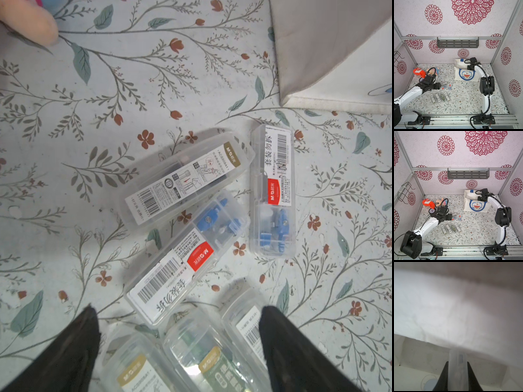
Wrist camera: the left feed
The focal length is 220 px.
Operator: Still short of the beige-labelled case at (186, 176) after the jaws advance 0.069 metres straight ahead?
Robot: Yes.
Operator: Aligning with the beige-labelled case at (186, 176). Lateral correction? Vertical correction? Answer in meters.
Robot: The lateral and vertical move bringing the gripper in line with the beige-labelled case at (186, 176) is 0.000 metres left and 0.007 metres up.
